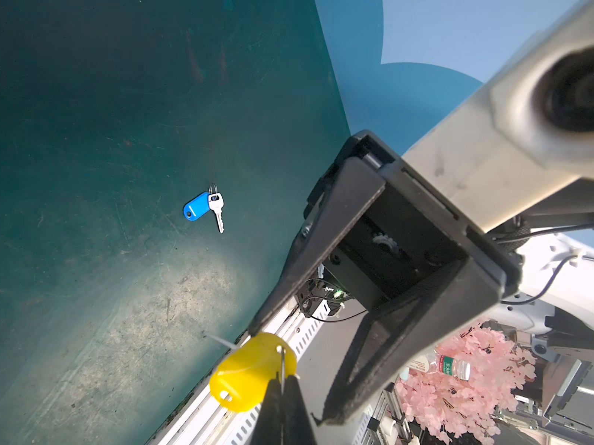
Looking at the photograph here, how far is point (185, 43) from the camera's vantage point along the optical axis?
333 mm

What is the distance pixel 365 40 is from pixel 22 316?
0.682 m

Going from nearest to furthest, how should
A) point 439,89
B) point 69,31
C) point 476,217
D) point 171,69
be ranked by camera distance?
point 476,217, point 69,31, point 171,69, point 439,89

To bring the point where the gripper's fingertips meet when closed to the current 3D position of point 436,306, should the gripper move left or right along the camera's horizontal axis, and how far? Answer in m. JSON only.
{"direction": "right", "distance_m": 0.059}

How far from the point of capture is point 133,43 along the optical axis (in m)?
0.288

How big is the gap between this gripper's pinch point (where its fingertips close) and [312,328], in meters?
0.438

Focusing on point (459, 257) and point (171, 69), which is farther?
point (171, 69)

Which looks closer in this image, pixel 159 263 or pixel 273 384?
pixel 273 384

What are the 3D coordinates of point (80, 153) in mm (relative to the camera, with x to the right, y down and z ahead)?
(-218, -64, 244)

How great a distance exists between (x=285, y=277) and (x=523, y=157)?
0.087m

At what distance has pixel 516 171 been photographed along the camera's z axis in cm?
9.0

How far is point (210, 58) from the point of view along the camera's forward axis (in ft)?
1.177

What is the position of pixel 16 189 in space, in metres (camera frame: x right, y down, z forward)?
(-0.249, -0.028, 0.208)

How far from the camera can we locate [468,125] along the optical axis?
0.320 ft

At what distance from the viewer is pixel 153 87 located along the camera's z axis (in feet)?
0.986

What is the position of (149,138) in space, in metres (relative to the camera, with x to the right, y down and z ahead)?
(-0.175, -0.090, 0.293)

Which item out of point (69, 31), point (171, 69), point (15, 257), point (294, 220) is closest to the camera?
point (15, 257)

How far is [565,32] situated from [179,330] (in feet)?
1.197

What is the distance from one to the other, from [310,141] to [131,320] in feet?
1.358

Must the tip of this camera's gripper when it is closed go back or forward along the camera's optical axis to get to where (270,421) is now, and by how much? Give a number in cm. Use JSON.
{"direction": "back", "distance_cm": 2.2}

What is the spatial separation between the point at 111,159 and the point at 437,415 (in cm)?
110.2

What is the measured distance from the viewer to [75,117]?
0.243 meters

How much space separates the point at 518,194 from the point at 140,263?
322mm

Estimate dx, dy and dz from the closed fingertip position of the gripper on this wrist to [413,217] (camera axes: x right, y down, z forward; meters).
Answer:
(0.055, -0.061, 0.020)

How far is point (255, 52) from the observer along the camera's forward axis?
0.421 m

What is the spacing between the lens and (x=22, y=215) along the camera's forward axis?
20.9 cm

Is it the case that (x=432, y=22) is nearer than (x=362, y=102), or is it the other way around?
(x=432, y=22)
